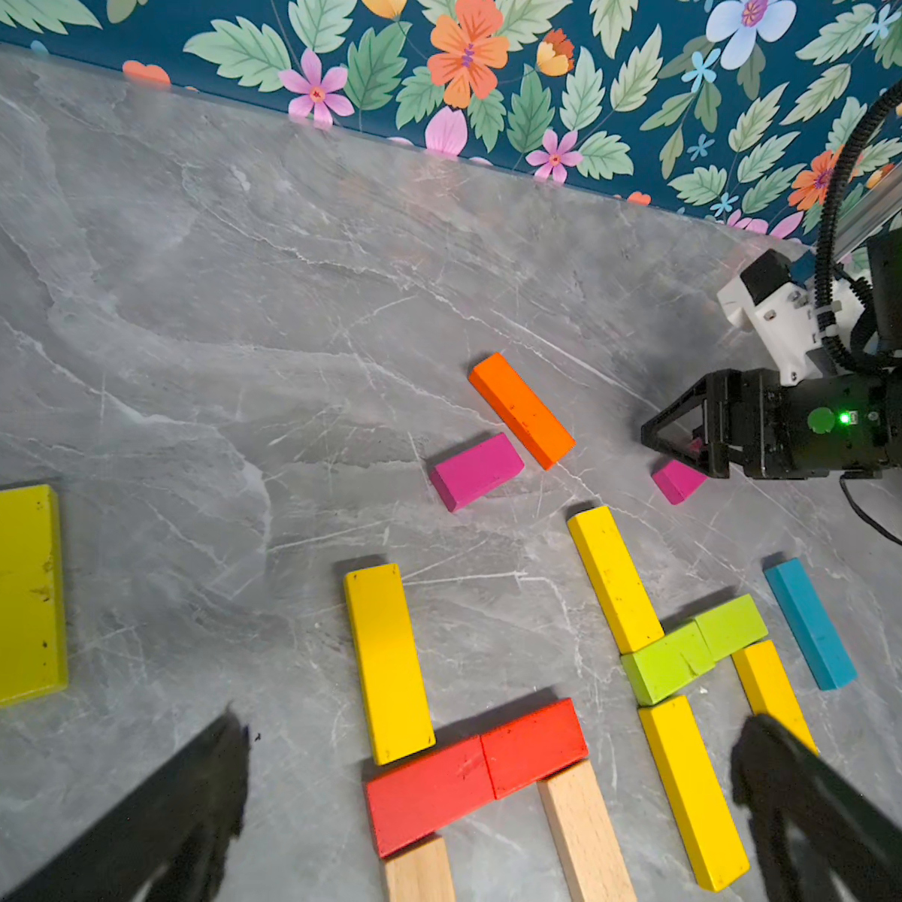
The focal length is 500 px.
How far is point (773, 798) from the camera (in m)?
0.08
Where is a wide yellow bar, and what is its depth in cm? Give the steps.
Location: (13, 528)
Endpoints: (8, 490), (18, 701)
Size in pixels = sqrt((18 - 8)^2 + (701 - 490)^2) = 211 px
True size: about 8.9 cm
Depth = focal length * true size / size in pixels = 500 * 8.9 / 211 = 21.1 cm
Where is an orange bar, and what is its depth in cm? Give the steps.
Location: (494, 377)
Endpoints: (481, 363), (562, 457)
Size in pixels = sqrt((562 - 481)^2 + (457 - 363)^2) = 124 px
True size: about 8.9 cm
Depth = focal length * true size / size in pixels = 500 * 8.9 / 124 = 35.9 cm
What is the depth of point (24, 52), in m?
0.36
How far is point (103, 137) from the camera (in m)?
0.35
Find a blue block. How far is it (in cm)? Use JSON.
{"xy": [795, 593], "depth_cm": 39.6}
